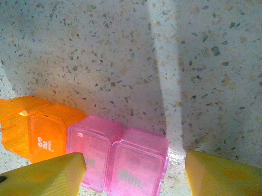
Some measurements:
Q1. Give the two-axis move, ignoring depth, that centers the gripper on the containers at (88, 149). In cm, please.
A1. 2.5 to the left, 0.9 up

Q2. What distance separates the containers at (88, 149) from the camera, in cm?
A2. 8.7

